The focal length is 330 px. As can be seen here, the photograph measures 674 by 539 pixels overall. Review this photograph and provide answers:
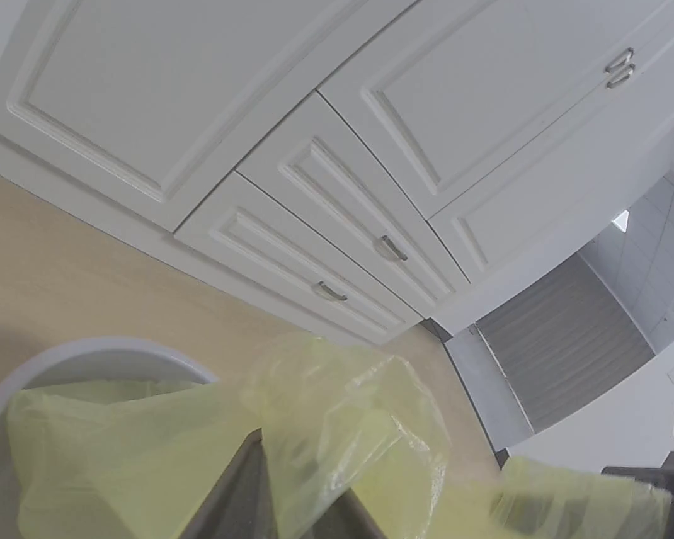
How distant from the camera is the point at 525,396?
18.056 feet

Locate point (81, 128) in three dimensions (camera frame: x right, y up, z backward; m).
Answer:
(-0.371, 0.214, -0.367)

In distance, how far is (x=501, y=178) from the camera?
27.82 inches

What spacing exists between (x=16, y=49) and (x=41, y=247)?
0.302m

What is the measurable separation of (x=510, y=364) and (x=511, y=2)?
6624 mm

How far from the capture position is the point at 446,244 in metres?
0.821

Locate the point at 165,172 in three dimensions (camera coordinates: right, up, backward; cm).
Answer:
(-27.5, 15.9, -47.0)

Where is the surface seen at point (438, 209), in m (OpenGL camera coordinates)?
(0.228, 0.133, -0.719)

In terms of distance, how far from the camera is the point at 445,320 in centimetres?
244.3

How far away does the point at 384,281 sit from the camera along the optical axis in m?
0.852

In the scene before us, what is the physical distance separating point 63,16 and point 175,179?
0.980 feet

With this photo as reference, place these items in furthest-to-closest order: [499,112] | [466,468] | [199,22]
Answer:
[466,468] > [499,112] > [199,22]

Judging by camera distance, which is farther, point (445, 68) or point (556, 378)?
point (556, 378)

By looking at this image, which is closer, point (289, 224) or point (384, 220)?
point (289, 224)

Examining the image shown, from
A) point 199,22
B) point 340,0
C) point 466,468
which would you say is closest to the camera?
point 199,22

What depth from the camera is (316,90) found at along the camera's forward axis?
455 millimetres

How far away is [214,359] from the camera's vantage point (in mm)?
580

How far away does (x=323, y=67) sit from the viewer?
43.1 cm

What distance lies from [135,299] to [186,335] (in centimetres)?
11.5

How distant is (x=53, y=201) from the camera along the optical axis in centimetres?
43.3

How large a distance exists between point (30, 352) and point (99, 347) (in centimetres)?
26.4

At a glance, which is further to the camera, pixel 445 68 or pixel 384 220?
pixel 384 220

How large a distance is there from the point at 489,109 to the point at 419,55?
7.64 inches
